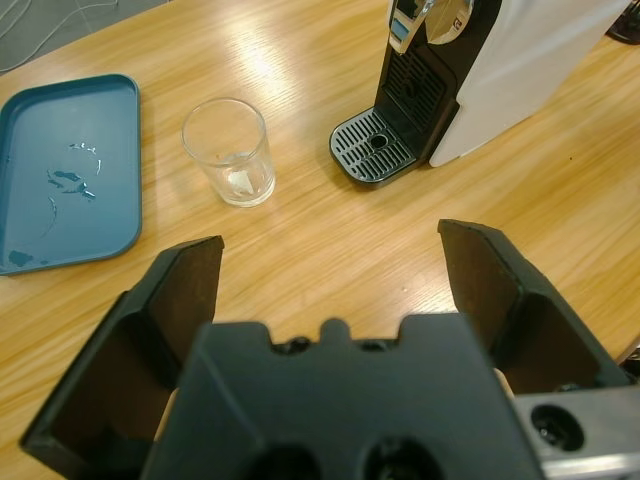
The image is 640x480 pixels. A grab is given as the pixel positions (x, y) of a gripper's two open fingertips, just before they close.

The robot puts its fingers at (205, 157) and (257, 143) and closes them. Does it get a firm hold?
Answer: No

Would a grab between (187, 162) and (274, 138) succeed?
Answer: Yes

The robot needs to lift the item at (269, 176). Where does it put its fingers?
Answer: [[183, 161], [274, 131]]

